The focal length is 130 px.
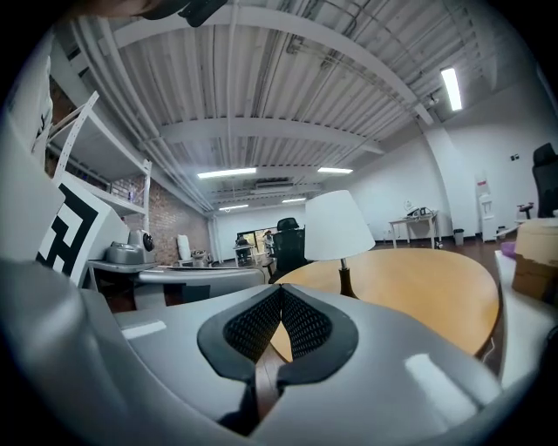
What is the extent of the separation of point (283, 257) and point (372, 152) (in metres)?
4.153

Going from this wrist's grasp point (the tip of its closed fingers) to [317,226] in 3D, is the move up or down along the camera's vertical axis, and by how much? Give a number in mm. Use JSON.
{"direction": "up", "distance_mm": 30}

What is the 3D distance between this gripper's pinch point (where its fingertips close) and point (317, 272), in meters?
0.750

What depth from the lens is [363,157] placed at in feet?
12.266

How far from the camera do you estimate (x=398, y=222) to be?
2.326 meters

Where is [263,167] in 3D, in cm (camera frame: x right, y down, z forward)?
(-51.0, -150.8, 373.6)

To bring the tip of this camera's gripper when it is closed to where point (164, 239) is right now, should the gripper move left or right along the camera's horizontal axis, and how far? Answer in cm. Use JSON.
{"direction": "left", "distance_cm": 233.7}

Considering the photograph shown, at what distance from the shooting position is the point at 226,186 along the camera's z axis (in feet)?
14.786

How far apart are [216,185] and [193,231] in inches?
68.99

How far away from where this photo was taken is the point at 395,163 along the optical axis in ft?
9.244

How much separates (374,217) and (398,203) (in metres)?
0.935

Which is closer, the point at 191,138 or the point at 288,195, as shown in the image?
the point at 191,138

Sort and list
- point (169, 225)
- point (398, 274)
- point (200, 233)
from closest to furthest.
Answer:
point (398, 274)
point (169, 225)
point (200, 233)

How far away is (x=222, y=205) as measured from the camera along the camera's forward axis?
4959 millimetres

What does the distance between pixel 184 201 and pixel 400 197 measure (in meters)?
6.241

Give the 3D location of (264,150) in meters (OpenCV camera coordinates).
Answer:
(-0.397, -1.660, 2.974)

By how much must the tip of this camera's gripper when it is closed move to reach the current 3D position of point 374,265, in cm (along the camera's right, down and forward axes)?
(53.6, 21.3, 52.3)

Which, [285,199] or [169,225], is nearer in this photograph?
[169,225]

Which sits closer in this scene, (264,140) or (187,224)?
(264,140)

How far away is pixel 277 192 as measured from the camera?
203.32 inches

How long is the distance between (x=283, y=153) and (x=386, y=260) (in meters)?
3.346

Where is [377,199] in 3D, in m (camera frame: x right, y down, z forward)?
(3.050, -0.582, 3.569)

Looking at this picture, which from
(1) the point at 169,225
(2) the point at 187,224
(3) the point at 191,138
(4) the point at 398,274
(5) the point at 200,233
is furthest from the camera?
(5) the point at 200,233

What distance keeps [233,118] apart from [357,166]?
410.8cm

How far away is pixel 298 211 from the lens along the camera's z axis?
216.27 inches

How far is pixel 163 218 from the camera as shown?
2198mm

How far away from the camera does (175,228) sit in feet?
8.892
